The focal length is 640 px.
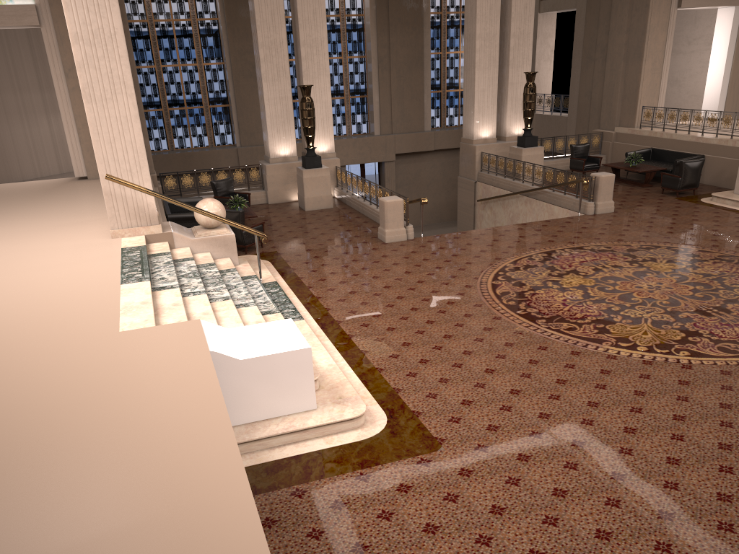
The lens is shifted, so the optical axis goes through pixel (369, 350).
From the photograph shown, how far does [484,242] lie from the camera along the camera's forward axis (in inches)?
476

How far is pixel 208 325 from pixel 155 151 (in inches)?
707

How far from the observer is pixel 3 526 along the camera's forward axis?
354 centimetres

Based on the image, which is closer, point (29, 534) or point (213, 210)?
point (29, 534)

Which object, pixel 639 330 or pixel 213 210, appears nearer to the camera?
pixel 639 330

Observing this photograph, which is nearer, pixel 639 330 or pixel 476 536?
pixel 476 536

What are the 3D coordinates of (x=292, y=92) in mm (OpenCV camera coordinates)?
(-2746, -9194, 22712)

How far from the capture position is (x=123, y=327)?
622 centimetres

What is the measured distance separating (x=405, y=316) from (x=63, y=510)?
5787 millimetres

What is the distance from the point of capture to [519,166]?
16066mm

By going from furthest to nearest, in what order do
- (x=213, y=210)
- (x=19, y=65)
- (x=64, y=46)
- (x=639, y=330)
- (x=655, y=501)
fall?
1. (x=19, y=65)
2. (x=64, y=46)
3. (x=213, y=210)
4. (x=639, y=330)
5. (x=655, y=501)

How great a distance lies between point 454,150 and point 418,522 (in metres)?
22.5

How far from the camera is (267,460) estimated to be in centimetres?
572

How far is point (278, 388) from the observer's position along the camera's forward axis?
603 cm

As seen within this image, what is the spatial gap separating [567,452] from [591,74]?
17978 mm

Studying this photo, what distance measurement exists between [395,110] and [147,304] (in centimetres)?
1897

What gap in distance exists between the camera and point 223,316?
24.5 feet

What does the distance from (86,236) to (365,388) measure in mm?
5590

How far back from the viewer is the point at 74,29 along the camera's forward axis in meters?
8.45

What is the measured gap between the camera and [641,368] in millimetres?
7038

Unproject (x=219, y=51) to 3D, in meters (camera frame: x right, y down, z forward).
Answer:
(-5.05, -10.07, 21.45)

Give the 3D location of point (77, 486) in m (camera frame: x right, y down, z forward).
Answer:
(-1.77, 0.83, 3.86)

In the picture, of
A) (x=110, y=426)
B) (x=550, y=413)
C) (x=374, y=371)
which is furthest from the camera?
(x=374, y=371)
